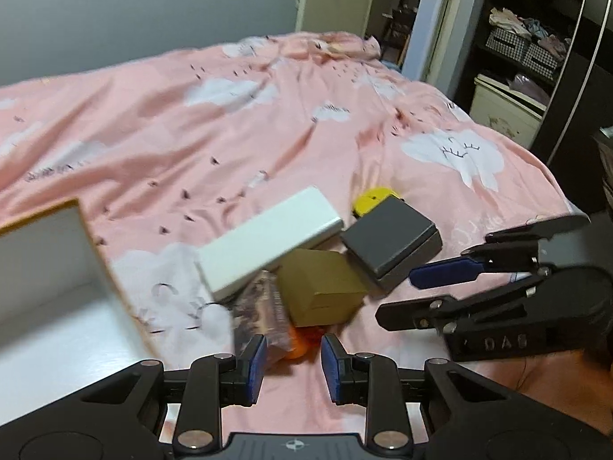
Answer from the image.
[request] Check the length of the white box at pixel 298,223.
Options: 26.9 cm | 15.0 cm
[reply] 15.0 cm
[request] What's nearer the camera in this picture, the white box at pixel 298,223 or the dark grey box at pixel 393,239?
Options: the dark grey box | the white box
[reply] the dark grey box
